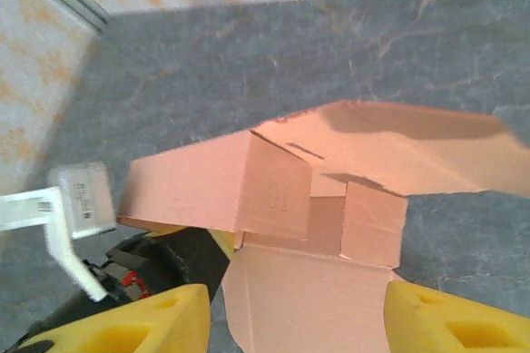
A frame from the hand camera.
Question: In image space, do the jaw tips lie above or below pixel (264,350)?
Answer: Above.

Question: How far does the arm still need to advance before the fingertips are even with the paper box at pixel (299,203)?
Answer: 6.0 centimetres.

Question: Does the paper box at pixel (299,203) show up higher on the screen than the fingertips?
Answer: Yes.

